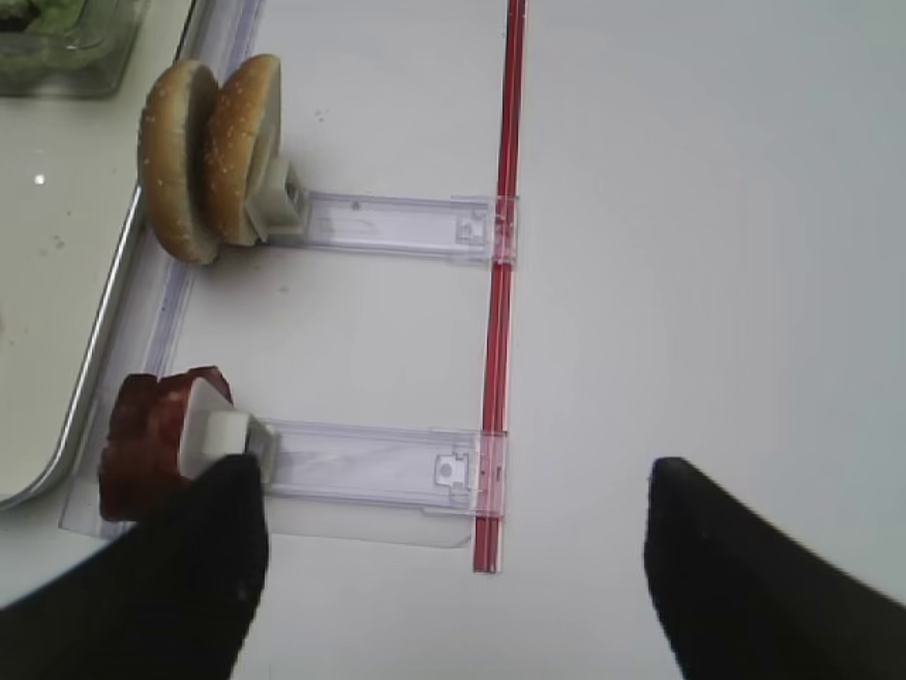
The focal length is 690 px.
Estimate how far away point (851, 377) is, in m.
0.332
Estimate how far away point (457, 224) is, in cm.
36.6
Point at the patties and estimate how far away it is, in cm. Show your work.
Location: (149, 431)
Endpoints: (111, 521), (186, 373)
Size in the image = sqrt((186 - 111)^2 + (521 - 373)^2) = 166 px
True size: about 6.2 cm
Distance = focal length * true size / size in the image = 690 * 6.2 / 166 = 25.8 cm
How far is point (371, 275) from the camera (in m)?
0.355
